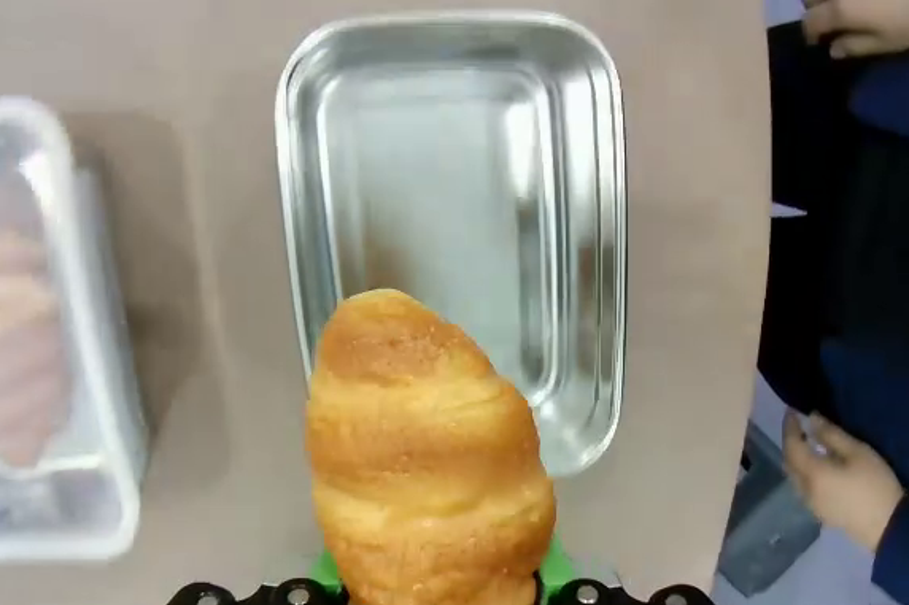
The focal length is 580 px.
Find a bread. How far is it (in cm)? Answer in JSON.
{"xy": [433, 485], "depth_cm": 9.8}
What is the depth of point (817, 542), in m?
1.667
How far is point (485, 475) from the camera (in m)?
0.100
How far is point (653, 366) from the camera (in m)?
0.301
